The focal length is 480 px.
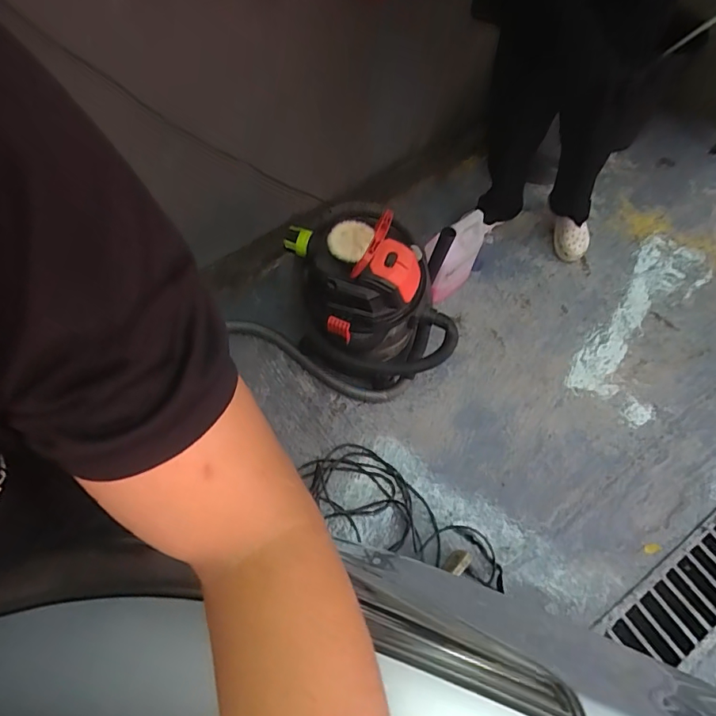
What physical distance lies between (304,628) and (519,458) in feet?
4.101

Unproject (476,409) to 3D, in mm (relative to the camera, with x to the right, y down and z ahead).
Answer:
(355, 153, 1431)

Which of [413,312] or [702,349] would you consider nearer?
[413,312]

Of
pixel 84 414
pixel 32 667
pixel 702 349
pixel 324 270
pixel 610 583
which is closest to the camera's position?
pixel 84 414

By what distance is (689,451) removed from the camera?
138.5 cm

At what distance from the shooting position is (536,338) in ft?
5.013

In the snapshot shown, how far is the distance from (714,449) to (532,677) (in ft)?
4.644

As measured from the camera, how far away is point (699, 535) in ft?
4.204

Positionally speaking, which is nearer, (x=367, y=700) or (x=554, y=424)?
(x=367, y=700)

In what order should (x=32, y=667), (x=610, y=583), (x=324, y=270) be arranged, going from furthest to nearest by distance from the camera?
(x=610, y=583)
(x=324, y=270)
(x=32, y=667)

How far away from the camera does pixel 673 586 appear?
1.237 m

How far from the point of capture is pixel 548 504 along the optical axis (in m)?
1.311

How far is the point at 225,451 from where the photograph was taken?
0.751 ft

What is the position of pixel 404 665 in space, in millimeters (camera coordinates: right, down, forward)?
(30, 202, 313)

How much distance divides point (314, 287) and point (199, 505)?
3.084ft

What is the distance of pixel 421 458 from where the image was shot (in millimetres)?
1361

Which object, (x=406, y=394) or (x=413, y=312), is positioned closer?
(x=413, y=312)

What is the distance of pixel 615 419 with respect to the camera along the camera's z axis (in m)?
1.430

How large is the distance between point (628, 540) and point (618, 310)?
76.0 cm

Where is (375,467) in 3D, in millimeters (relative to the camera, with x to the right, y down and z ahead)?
(49, 301, 1311)

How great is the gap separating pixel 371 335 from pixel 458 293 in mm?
499

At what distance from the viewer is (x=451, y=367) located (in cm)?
147.3

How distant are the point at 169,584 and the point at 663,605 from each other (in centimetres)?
133.3
